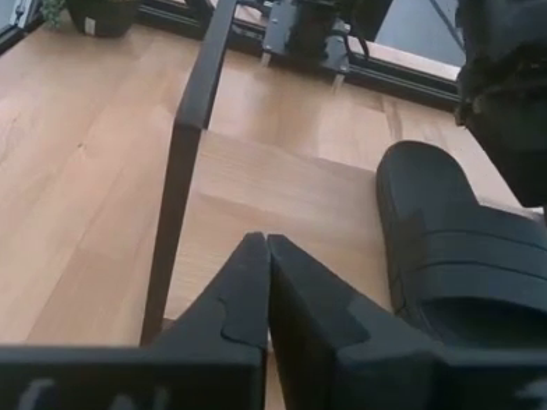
What's the depth of pixel (246,154) in this frame? Round it. about 15 in
For this image, determine the depth of pixel (366,327). Round it. about 3 in
camera to pixel (258,91) distance pls
Round it. about 22 in
How far is pixel (381,74) away from pixel (258,91)? Round it. about 8 in
I want to know how far pixel (6,60) is from pixel (532,193). Round it. about 20 in
Is pixel (532,193) nearer to the camera than pixel (6,60), or the other way round? pixel (532,193)
